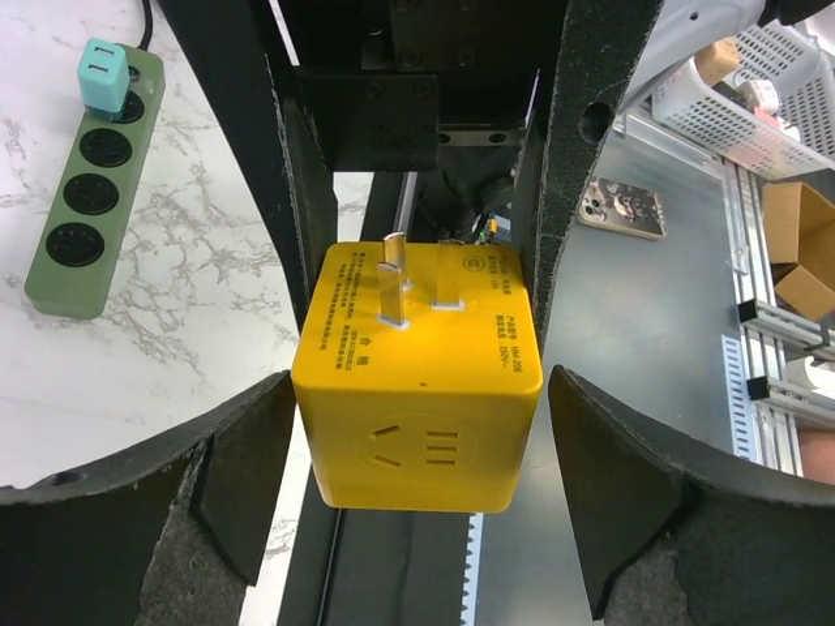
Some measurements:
Q: To tow the green socket strip toward the nearer side edge of the picture, do you pull it right?
A: No.
Q: If I add a logo on one half, which half keeps it off the green socket strip, right or left?
A: Right.
